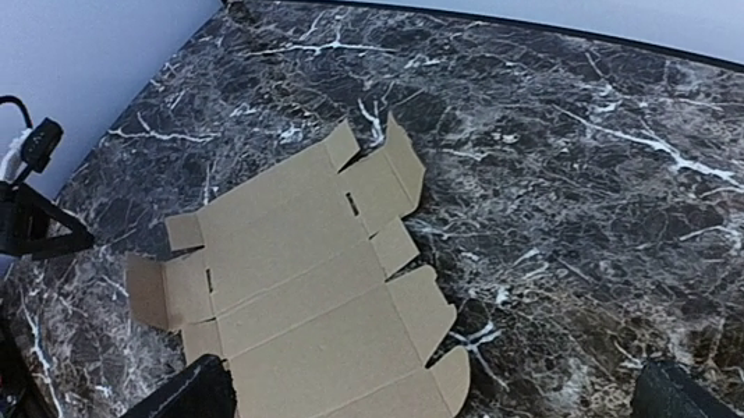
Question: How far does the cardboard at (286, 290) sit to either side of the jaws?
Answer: Just about 14.0 cm to the left.

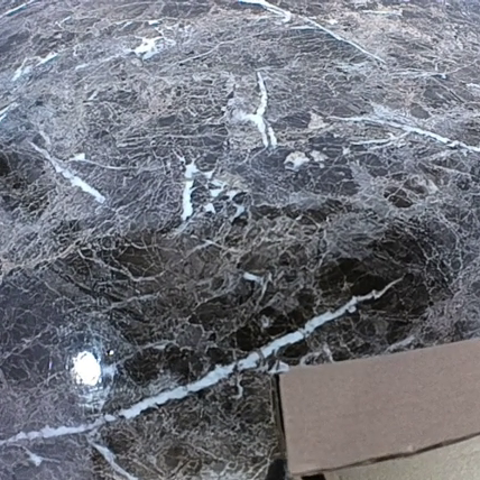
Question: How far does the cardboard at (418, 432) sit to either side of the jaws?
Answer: Just about 2.9 cm to the right.

